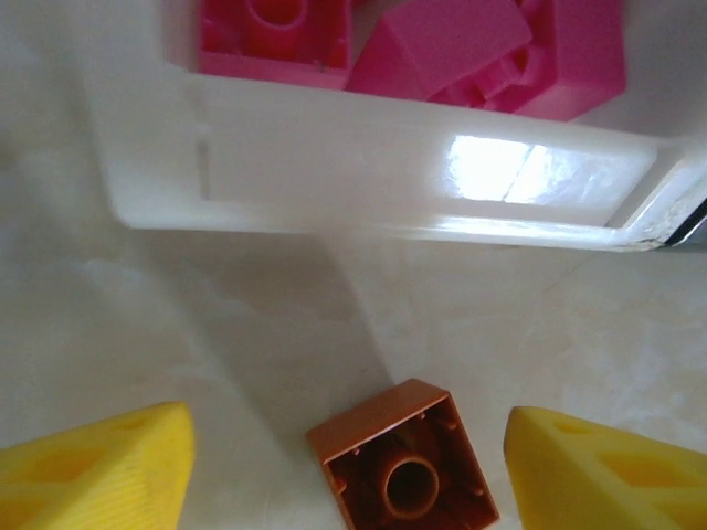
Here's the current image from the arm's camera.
[request] Judging by depth only, is the orange-brown lego at (403, 469) nearer to the viewer than the spot at pixel (422, 251)? (Y/N)
[reply] Y
[request] Find the depth of the spot at pixel (645, 325). (Unit: inches) No need to be exact.
[reply] 6 inches
[request] The spot at pixel (418, 23) and the spot at pixel (186, 84): which is further from the camera?
[reply] The spot at pixel (418, 23)
[request] Range to the spot at pixel (303, 266) (inches)? No need to be exact.
[reply] 4 inches
